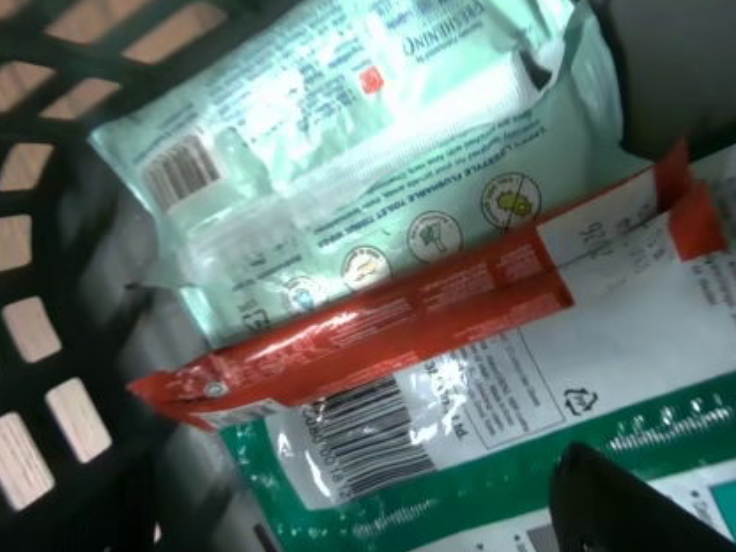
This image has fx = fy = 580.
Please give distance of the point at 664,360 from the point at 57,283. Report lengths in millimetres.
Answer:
175 millimetres
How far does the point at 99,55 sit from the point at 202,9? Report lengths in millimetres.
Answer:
26 millimetres
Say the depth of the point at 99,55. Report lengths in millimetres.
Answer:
130 millimetres
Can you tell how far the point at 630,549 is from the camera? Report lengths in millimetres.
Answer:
73 millimetres
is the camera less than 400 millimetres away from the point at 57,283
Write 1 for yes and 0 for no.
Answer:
1
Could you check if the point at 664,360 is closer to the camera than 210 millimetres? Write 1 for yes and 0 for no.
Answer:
1
